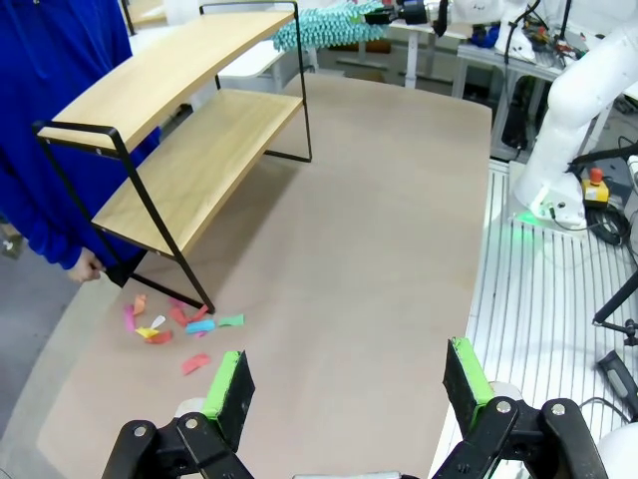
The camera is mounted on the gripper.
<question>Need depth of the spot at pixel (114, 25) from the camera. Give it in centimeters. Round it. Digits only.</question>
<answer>57</answer>
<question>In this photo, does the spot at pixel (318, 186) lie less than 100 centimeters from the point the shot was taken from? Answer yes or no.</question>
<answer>Yes.</answer>
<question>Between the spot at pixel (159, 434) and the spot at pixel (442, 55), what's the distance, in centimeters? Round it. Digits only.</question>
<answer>370</answer>
